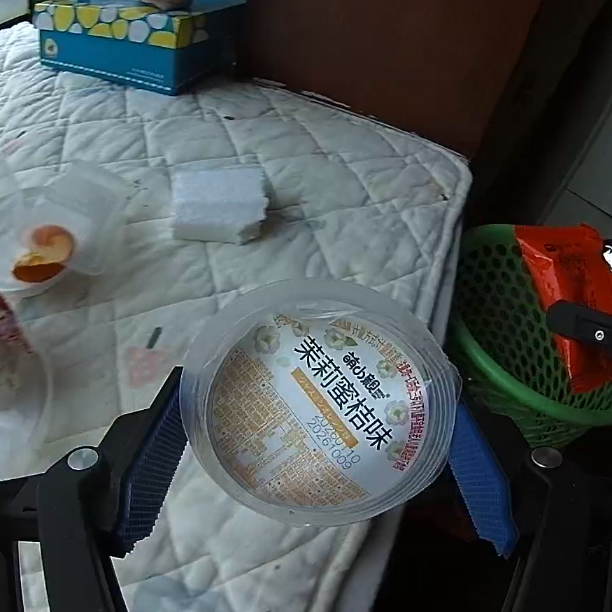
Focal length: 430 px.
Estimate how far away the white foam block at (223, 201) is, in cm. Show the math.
True size ≈ 6.6 cm
Edge pixels: (171, 201), (271, 201)
Size in pixels = 271 - 171 = 100 px
Depth = focal length · true size / size in pixels = 430 · 6.6 / 100 = 28.4 cm
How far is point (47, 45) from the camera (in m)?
0.404
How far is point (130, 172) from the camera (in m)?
0.317
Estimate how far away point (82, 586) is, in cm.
4.2
